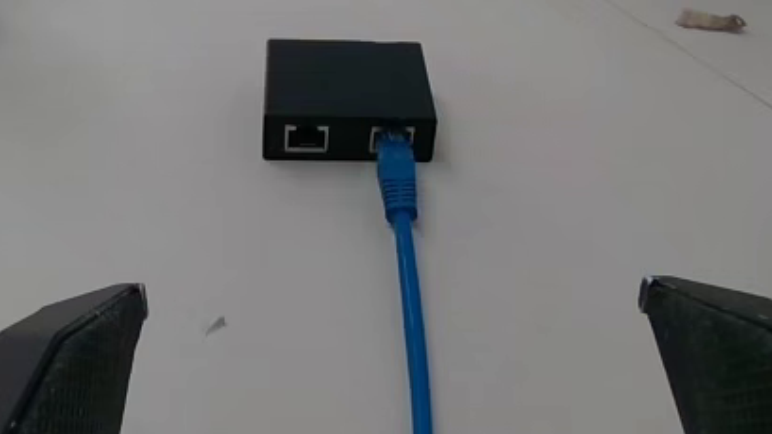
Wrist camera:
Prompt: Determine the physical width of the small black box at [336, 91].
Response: Roughly 5.3 cm

